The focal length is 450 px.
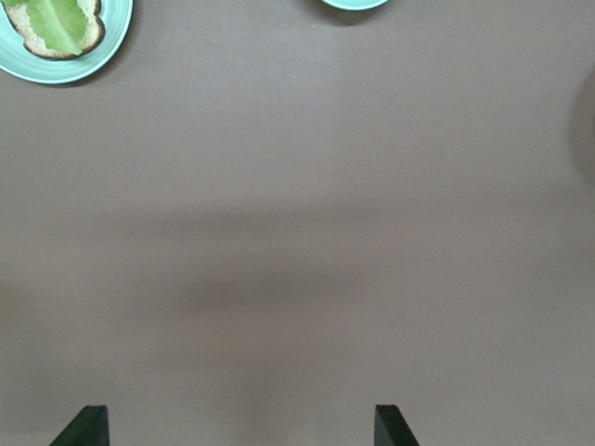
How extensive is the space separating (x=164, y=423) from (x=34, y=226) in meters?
0.335

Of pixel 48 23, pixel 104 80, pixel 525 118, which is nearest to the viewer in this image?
pixel 48 23

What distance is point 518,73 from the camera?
1.876 ft

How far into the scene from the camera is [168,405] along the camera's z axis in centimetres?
63.5

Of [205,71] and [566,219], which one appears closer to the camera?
[205,71]

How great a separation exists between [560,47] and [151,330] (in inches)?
24.81

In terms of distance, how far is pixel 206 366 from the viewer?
62.5cm

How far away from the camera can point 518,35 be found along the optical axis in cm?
56.1

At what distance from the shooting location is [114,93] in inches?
21.01

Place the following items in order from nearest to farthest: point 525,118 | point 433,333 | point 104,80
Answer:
point 104,80
point 525,118
point 433,333

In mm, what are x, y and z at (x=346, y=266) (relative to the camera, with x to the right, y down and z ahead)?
(64, 58, 606)

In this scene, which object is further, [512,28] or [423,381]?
[423,381]

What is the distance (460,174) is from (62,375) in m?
0.610

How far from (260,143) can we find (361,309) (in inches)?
10.32

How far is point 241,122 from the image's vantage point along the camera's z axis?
554mm

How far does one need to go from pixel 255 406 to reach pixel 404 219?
34.3 centimetres

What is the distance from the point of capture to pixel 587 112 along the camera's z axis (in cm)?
59.0

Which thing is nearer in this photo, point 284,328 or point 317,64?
point 317,64

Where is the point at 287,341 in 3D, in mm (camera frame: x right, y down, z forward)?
(-15, 167, 626)

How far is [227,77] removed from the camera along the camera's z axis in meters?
0.541

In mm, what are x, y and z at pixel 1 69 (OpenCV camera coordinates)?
(-348, -181, 516)

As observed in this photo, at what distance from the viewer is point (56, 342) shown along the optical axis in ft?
1.962

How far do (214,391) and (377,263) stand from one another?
0.296 metres
